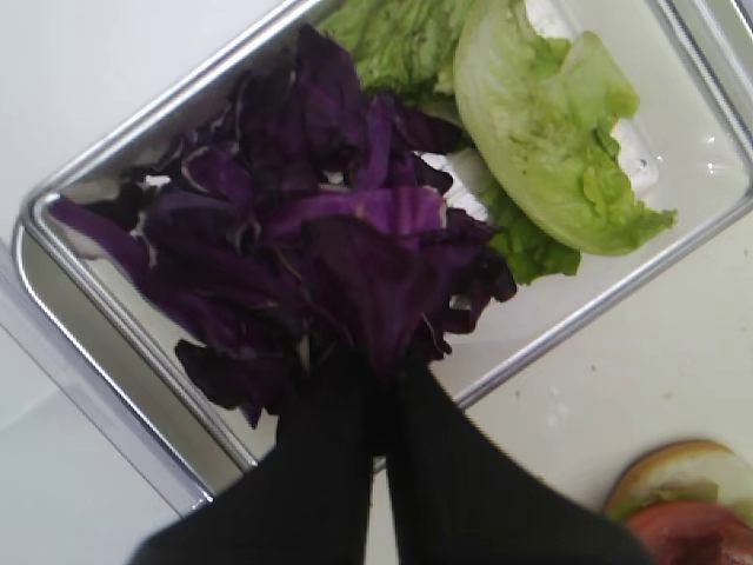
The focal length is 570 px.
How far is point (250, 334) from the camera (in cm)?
19.3
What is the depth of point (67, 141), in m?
0.208
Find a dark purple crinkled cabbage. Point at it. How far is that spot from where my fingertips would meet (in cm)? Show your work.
Where the fingertips would meet: pixel (382, 388), depth ~ 12.1 cm
Dark purple crinkled cabbage: pixel (299, 238), depth ~ 18.8 cm
Forward = object depth - fingertip depth = 18.8 - 12.1 = 6.7 cm
Right of the fingertips ~ -2.7 cm
Down from the fingertips ~ -3.4 cm
Total distance = sqrt(forward**2 + right**2 + down**2) = sqrt(6.7**2 + (-2.7)**2 + (-3.4)**2) = 8.0 cm
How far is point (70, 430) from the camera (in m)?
0.227
